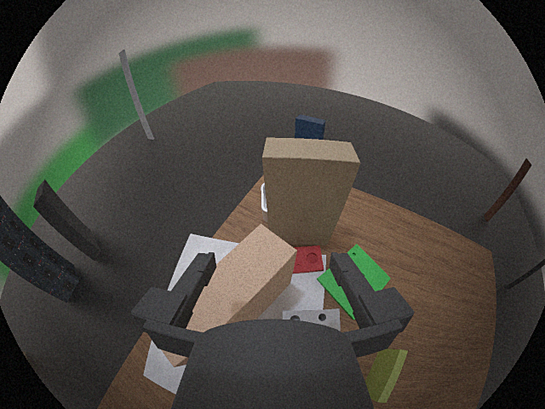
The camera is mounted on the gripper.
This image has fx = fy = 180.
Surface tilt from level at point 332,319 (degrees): 0
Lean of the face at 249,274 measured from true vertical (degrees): 90
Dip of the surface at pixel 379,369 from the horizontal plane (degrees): 90
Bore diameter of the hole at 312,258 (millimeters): 27
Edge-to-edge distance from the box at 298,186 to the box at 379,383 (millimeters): 270
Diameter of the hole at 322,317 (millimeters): 14
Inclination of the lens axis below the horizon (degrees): 50
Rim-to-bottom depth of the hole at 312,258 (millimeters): 8
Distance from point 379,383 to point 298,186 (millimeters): 373
